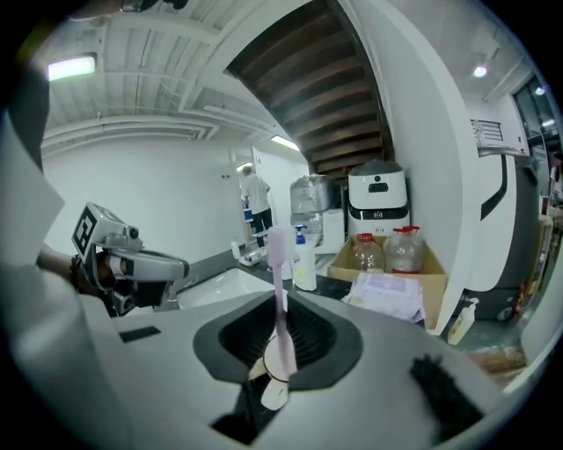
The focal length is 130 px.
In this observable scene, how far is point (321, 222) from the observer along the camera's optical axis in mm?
1424

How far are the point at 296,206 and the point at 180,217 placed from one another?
182.5 cm

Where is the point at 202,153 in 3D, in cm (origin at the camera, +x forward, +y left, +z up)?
(203.4, 144.6, 128.2)

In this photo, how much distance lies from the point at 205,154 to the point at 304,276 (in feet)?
8.757

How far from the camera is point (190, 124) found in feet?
5.042

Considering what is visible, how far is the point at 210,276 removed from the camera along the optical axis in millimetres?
545

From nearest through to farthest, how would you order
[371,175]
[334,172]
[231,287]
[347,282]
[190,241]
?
[347,282]
[231,287]
[371,175]
[190,241]
[334,172]

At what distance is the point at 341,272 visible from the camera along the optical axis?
0.601 metres

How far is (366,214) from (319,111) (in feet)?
4.630

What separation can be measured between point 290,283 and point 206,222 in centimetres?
221.3

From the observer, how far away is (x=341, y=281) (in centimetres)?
38.9

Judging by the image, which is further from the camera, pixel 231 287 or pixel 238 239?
pixel 238 239

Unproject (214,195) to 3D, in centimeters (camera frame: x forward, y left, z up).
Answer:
(225.4, 125.3, 52.2)

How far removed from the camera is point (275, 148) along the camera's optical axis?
10.856 ft

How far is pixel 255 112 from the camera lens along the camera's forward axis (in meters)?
1.971

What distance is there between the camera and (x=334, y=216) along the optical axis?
986 millimetres

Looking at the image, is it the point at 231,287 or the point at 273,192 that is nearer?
the point at 231,287

